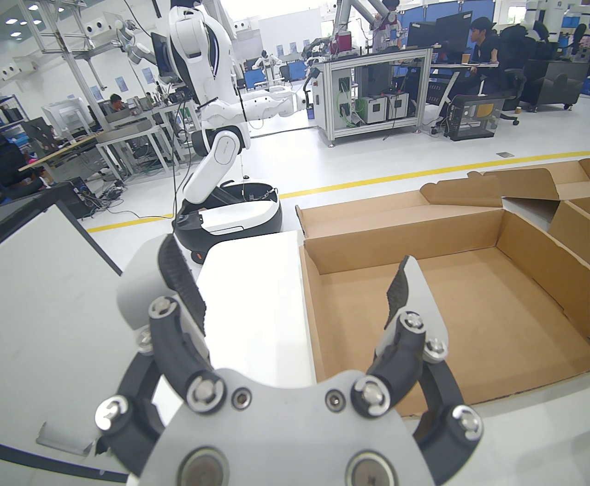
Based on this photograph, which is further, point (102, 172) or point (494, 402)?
point (102, 172)

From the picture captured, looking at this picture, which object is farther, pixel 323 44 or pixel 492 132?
pixel 323 44

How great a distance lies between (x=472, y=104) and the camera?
2229mm

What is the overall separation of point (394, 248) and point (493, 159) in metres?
2.561

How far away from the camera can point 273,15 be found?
156.38 inches

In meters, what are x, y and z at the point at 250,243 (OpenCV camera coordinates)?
(-0.077, -0.006, 0.462)

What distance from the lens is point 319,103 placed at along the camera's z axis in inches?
110.79

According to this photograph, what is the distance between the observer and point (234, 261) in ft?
1.386

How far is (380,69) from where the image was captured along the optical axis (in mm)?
2697

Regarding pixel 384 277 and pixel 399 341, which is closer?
pixel 399 341

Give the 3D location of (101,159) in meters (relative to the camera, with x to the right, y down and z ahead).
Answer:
(-2.813, -1.297, 3.164)

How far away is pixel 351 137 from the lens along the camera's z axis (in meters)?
2.960

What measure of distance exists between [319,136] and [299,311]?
3.315 metres

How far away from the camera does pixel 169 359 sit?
0.215ft

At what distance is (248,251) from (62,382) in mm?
378

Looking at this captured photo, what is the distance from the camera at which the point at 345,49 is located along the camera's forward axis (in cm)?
242.0

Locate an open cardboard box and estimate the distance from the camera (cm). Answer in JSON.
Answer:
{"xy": [462, 299], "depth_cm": 28.3}

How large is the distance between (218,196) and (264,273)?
117.2 centimetres
